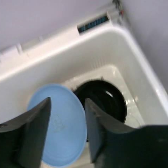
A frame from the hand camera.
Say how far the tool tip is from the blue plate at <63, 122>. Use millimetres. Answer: 211 mm, roughly.
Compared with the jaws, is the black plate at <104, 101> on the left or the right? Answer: Confirmed: right.
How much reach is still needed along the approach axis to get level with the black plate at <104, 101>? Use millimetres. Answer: 101 mm from the fingertips.
